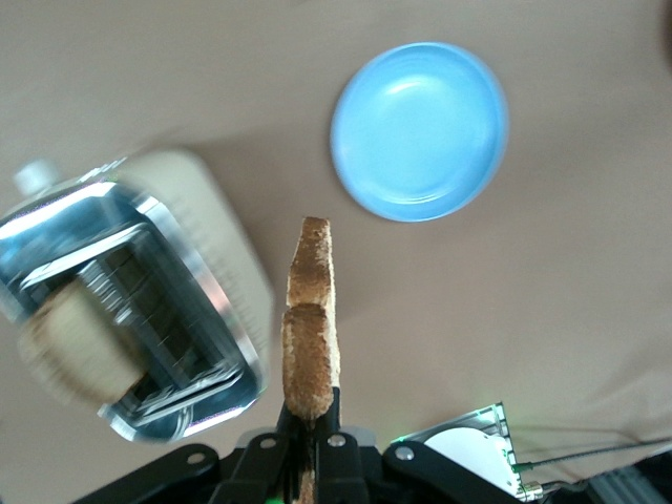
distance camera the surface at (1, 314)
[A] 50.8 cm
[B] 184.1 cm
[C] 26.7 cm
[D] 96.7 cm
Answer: A
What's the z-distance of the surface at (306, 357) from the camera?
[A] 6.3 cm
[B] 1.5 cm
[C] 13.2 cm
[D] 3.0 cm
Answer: C
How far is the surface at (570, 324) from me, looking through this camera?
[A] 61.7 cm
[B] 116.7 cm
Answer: A
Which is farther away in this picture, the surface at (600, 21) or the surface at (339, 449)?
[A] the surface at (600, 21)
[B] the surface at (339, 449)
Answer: A
